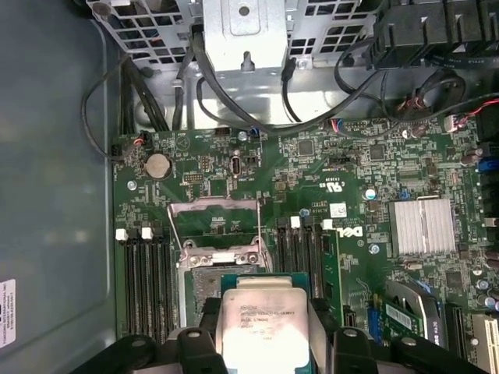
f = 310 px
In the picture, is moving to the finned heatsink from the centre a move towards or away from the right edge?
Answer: towards
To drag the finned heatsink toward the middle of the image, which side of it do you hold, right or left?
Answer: left
